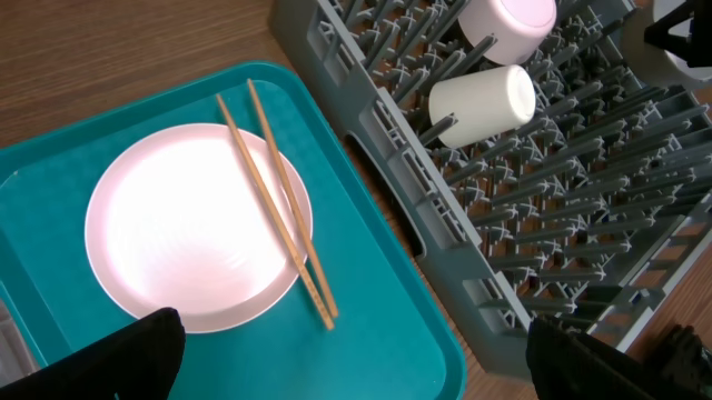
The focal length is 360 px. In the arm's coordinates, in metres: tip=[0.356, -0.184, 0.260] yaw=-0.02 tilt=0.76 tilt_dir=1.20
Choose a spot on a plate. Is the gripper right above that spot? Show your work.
Plate: at (186, 253)
Going straight down, the gripper lands at: (268, 302)
Error right in the picture: about -0.074 m
Error up in the picture: about 0.041 m
Picture right, in the arm's axes = (cos(yaw), sin(yaw)) = (cos(-0.02), sin(-0.02)) = (1.000, -0.020)
Picture up, in the arm's axes = (-sin(yaw), cos(yaw)) = (0.020, 1.000)
Move = error right * picture right + error up * picture up = -0.074 * (1.000, -0.020) + 0.041 * (0.020, 1.000) = (-0.073, 0.042) m
Target = tip + move = (0.356, -0.184) + (-0.073, 0.042) = (0.283, -0.142) m
Length of the move = sqrt((-0.073)^2 + 0.042^2) = 0.084 m
Lined up (within 0.02 m)? 0.084 >= 0.02, so no
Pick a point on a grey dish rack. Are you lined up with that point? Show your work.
Grey dish rack: at (557, 211)
Going straight down, the gripper lands at: (268, 302)
Error right in the picture: about 0.331 m
Error up in the picture: about 0.107 m
Picture right, in the arm's axes = (cos(yaw), sin(yaw)) = (cos(-0.02), sin(-0.02)) = (1.000, -0.020)
Picture up, in the arm's axes = (-sin(yaw), cos(yaw)) = (0.020, 1.000)
Move = error right * picture right + error up * picture up = 0.331 * (1.000, -0.020) + 0.107 * (0.020, 1.000) = (0.333, 0.100) m
Target = tip + move = (0.356, -0.184) + (0.333, 0.100) = (0.689, -0.084) m
Length of the move = sqrt(0.333^2 + 0.100^2) = 0.348 m
Lined up (within 0.02 m)? 0.348 >= 0.02, so no
